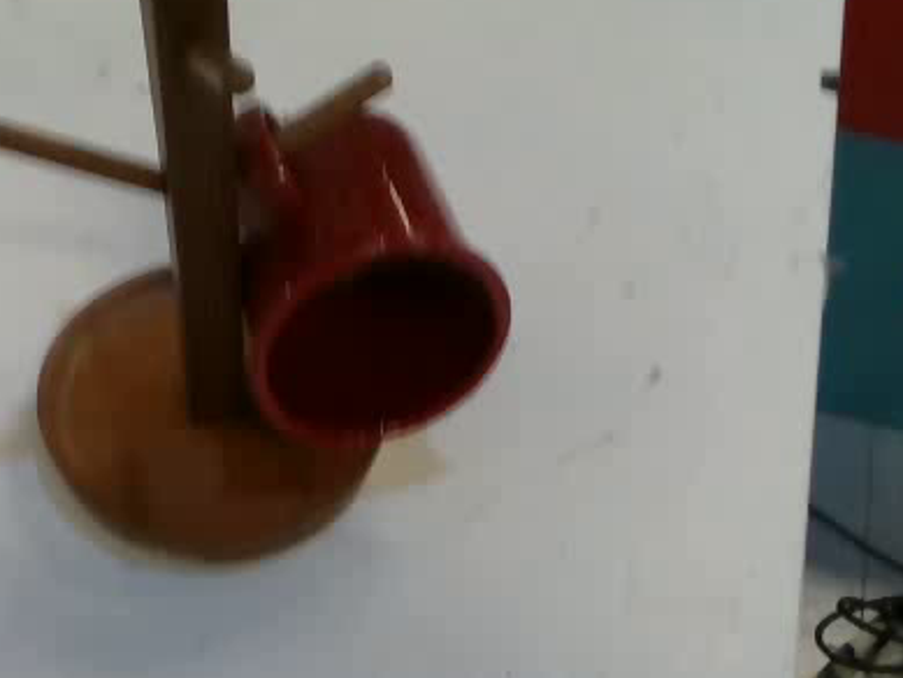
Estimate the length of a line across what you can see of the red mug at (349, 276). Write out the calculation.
True span ≈ 9.0 cm
Opposite edges: (244, 281), (492, 271)
Span in the image = √((492 - 244)² + (281 - 271)²) = 248 px
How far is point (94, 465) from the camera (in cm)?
57.6
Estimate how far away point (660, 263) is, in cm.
66.2
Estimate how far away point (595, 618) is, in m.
0.559
